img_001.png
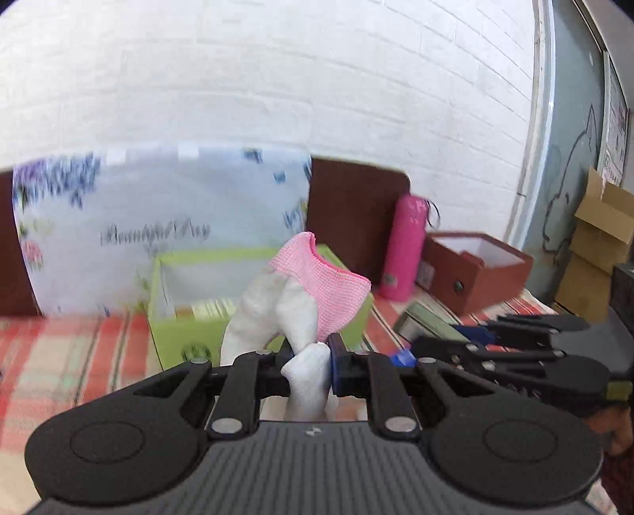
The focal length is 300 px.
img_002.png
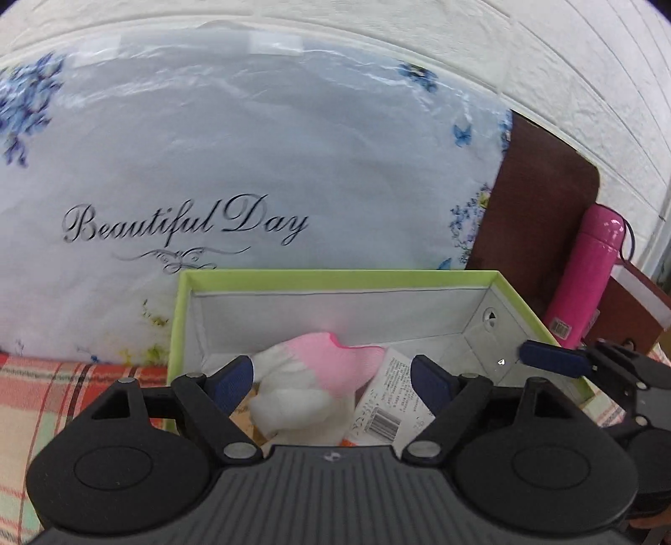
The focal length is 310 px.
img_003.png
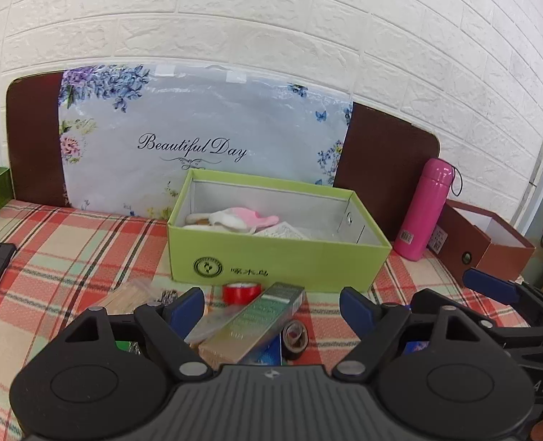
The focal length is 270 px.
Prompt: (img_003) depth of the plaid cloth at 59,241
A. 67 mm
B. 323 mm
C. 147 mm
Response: B

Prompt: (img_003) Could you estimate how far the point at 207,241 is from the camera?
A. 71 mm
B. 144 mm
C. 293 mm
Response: C

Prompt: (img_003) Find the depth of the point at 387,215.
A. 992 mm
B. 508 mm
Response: B

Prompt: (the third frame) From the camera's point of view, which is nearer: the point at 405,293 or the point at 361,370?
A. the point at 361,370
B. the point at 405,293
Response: A

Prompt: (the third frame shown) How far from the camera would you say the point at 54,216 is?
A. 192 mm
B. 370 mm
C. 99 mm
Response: B

